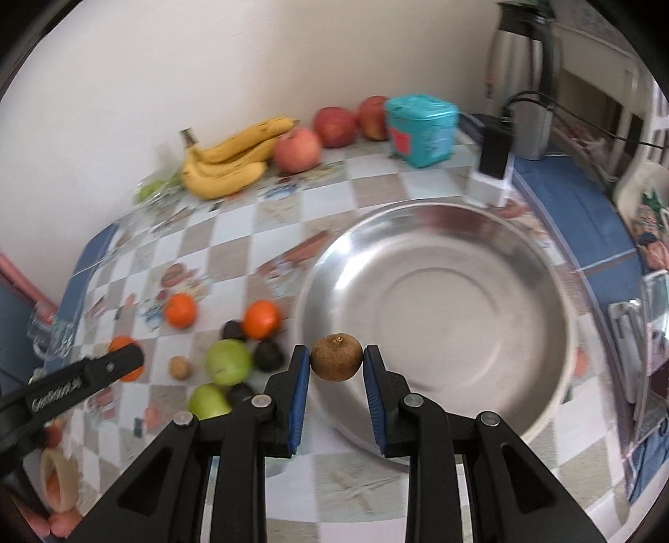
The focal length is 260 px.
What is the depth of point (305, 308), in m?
0.20
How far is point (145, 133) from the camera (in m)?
0.36
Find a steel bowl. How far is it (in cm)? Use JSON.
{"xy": [523, 267], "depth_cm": 19.0}
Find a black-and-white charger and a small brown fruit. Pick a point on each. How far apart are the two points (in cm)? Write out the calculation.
Black-and-white charger: at (494, 167), depth ~ 22.5 cm
Small brown fruit: at (337, 357), depth ~ 11.5 cm
Offset across the image ~ 24.6 cm
Depth offset = 22.5 - 11.5 = 11.0 cm
Straight-line distance = sqrt(offset across the image**2 + depth offset**2) = sqrt(24.6**2 + 11.0**2) = 26.9 cm
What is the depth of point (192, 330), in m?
0.26
